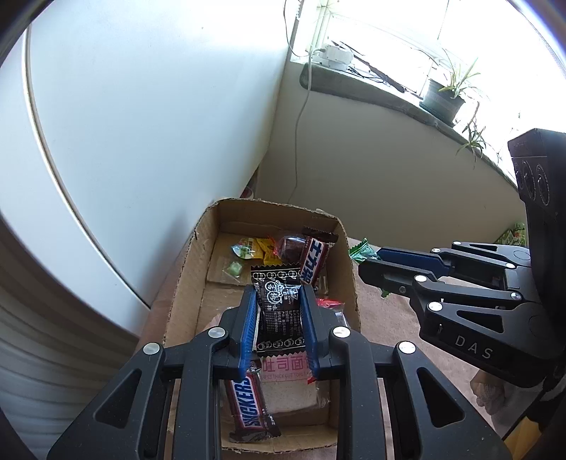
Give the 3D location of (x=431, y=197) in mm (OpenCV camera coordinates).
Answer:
(562, -139, 651)

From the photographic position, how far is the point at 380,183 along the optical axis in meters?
0.677

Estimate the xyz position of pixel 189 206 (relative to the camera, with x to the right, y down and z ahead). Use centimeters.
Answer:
(-12.1, -3.9, 27.5)

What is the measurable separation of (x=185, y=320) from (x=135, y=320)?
0.194ft

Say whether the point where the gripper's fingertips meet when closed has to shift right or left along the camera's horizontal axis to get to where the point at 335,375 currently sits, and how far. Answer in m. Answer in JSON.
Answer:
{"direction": "right", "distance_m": 0.021}

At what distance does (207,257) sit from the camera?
258 millimetres

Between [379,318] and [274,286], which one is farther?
[379,318]

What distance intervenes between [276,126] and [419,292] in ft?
2.161

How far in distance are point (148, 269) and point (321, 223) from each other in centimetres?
21.8

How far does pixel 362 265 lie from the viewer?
140mm

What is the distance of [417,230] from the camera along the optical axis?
2.547ft

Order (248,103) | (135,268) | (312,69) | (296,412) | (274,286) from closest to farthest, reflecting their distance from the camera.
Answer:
1. (274,286)
2. (296,412)
3. (135,268)
4. (248,103)
5. (312,69)

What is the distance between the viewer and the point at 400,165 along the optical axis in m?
0.609

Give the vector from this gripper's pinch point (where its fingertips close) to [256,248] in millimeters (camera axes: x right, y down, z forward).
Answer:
(-27, -18, 140)

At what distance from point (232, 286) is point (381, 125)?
0.606m

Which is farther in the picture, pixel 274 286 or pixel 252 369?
pixel 252 369

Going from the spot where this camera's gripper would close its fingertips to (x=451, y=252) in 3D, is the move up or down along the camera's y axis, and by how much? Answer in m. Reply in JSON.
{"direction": "up", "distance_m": 0.022}

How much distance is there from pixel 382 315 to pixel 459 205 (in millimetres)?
712

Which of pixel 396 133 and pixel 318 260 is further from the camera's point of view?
pixel 396 133

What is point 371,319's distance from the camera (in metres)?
0.259

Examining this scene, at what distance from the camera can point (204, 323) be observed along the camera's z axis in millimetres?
219

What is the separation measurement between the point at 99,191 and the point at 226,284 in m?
0.179

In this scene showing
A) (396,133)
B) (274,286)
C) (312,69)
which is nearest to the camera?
(274,286)

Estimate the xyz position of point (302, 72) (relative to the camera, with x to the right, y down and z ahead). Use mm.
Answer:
(67, -456, 482)

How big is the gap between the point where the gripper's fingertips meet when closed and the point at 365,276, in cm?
6.0

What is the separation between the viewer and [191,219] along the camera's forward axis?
0.293 meters

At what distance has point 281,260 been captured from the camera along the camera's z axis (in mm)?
272
